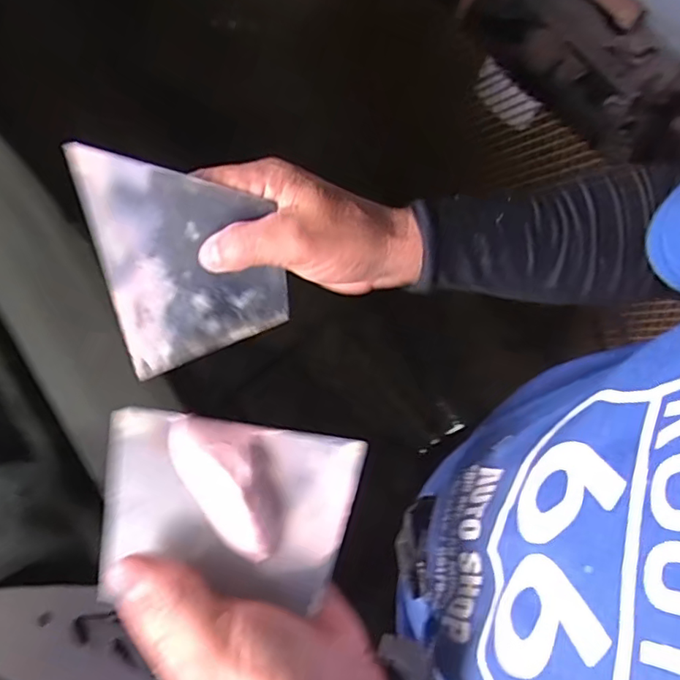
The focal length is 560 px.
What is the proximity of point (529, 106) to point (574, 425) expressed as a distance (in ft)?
5.092

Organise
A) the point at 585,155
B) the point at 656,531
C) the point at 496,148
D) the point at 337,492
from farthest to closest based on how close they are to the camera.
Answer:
the point at 496,148, the point at 585,155, the point at 337,492, the point at 656,531

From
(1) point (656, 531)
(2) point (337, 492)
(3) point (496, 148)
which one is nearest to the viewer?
(1) point (656, 531)

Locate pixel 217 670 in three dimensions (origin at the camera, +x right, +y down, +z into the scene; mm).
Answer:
(-52, 140, 238)

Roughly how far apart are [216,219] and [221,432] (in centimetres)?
11.5

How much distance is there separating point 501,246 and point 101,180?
22.8 cm

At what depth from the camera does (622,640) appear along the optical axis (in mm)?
200

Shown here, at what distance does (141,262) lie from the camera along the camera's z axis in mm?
318

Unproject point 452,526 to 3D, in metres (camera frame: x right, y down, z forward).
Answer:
(0.073, 0.121, 0.367)

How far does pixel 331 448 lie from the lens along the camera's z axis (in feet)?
0.951

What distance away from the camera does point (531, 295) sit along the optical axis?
383 millimetres

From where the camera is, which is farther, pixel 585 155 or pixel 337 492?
pixel 585 155

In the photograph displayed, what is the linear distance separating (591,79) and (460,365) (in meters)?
0.982

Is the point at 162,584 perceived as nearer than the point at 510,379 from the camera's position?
Yes

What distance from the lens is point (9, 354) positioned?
621mm

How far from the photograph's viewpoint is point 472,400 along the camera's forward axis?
209.4cm

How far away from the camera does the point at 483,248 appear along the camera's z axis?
0.340 meters

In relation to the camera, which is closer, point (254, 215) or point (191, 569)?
point (191, 569)

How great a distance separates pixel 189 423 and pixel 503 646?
184 millimetres

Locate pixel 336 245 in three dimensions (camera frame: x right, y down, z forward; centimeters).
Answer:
(-0.2, -5.1, 30.1)

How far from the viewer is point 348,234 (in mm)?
303

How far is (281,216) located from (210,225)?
0.043 m

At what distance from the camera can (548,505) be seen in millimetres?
275
